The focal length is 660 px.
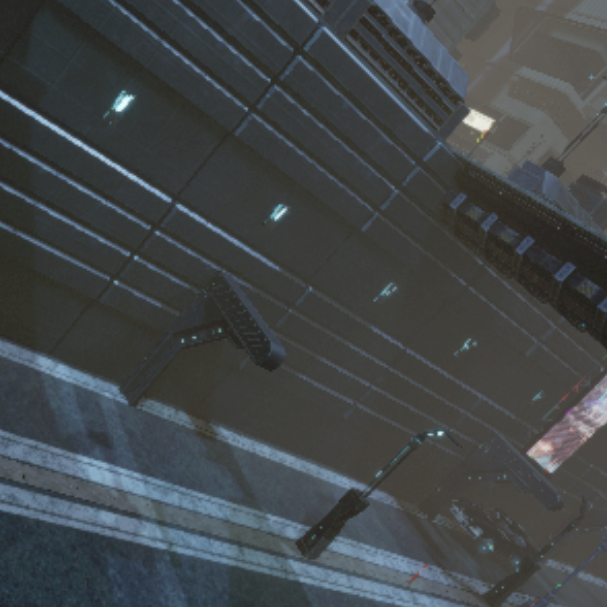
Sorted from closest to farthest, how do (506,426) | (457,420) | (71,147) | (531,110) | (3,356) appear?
(71,147)
(3,356)
(457,420)
(506,426)
(531,110)

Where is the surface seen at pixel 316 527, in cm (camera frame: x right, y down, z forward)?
(14, 644, 2130)

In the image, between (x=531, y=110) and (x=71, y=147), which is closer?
(x=71, y=147)

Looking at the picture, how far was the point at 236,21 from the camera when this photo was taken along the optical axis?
15.2 meters

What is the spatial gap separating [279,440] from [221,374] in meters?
4.84

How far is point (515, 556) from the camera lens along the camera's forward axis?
113 feet

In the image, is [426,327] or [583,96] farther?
[583,96]

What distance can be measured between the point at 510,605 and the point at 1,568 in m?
25.4

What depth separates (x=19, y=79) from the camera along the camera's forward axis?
13555 millimetres

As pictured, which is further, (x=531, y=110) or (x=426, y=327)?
(x=531, y=110)

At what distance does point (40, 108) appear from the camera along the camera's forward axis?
567 inches

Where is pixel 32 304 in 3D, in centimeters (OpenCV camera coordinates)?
(-746, 6, 1728)

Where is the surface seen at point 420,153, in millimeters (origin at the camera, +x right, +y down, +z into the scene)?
(3381, -4631, 20738)

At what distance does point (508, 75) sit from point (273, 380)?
4145cm

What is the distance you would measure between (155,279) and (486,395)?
17.9 metres

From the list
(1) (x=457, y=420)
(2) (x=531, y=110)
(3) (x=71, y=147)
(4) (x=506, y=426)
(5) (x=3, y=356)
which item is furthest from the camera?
(2) (x=531, y=110)

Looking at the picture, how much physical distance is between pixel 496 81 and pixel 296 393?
4057 centimetres

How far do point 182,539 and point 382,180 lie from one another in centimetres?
1152

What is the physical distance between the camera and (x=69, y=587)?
42.5 ft

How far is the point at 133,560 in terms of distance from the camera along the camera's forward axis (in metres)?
15.0

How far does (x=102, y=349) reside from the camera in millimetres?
19454

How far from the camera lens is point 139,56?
47.5 feet

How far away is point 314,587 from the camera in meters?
20.4
